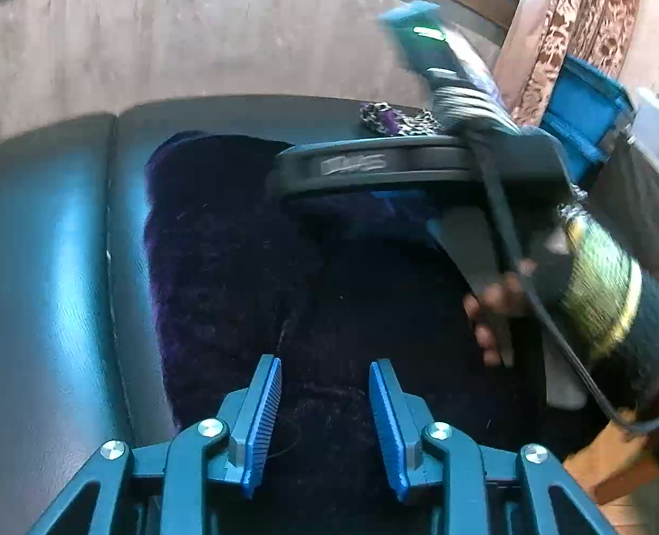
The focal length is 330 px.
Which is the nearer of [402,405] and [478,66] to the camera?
[402,405]

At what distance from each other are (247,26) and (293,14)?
100mm

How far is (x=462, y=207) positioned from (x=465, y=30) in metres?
0.83

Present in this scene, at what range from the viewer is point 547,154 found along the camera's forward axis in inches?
4.73

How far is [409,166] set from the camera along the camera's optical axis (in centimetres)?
14.2

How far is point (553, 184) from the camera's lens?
0.397ft

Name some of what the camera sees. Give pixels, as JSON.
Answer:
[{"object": "dark purple fuzzy garment", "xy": [235, 248]}, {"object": "dark leather-like seat", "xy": [10, 280]}]

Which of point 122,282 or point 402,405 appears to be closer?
point 402,405

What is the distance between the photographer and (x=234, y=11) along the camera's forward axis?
479 millimetres

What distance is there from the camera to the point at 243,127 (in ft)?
1.25

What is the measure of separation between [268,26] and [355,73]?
256 mm

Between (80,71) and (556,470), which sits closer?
(556,470)

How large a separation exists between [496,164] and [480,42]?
88.9cm

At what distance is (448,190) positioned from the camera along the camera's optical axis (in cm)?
14.8

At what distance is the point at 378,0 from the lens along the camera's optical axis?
575mm

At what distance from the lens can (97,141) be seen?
0.30m

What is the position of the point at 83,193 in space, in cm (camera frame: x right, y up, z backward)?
(-22.2, 6.9, -23.4)

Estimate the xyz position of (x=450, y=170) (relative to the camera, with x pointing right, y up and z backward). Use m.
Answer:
(0.055, 0.044, -0.139)
